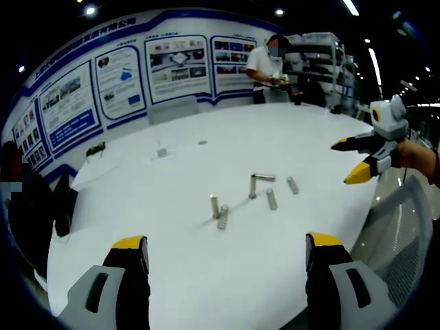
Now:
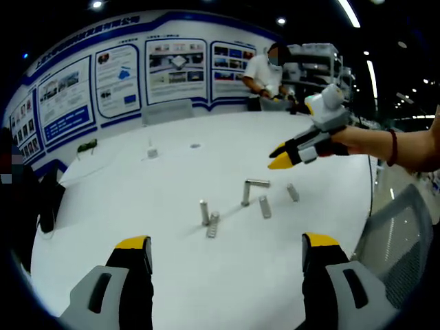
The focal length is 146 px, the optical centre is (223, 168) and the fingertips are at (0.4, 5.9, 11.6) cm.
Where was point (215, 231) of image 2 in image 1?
[225, 223]
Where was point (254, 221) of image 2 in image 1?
[262, 212]
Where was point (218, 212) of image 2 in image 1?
[227, 205]
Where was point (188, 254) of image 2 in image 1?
[200, 245]
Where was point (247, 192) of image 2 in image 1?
[254, 186]
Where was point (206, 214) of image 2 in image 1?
[216, 208]
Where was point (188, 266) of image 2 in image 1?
[200, 257]
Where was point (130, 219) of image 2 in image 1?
[143, 218]
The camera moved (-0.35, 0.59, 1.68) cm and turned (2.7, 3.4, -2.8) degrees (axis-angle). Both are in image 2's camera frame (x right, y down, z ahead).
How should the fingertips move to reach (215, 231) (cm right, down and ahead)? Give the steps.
Match in image 1: (225, 223)
Lens distortion: small
With the camera's turn undone = (225, 223) rotated by (-2.7, -3.4, 2.8) degrees = (213, 231)
Parallax in x = 213 - 215 = -2 px, too small to triangulate
Depth ≈ 24.1 cm
Right of the camera ≈ -1.5 cm
Down from the camera ≈ 11.1 cm
Offset = (right, down, depth) - fingertips = (-1.5, 11.1, 24.1) - (0.4, 5.9, 11.6) = (-1.9, 5.2, 12.5) cm
Between the fingers? no
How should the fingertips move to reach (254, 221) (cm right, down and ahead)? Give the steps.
Match in image 1: (262, 212)
Lens distortion: small
With the camera's turn undone = (262, 212) rotated by (-2.7, -3.4, 2.8) degrees = (251, 221)
Parallax in x = 251 - 254 = -3 px, too small to triangulate
Depth ≈ 26.0 cm
Right of the camera ≈ 5.9 cm
Down from the camera ≈ 10.0 cm
Offset = (right, down, depth) - fingertips = (5.9, 10.0, 26.0) - (0.4, 5.9, 11.6) = (5.5, 4.1, 14.4) cm
Between the fingers? no
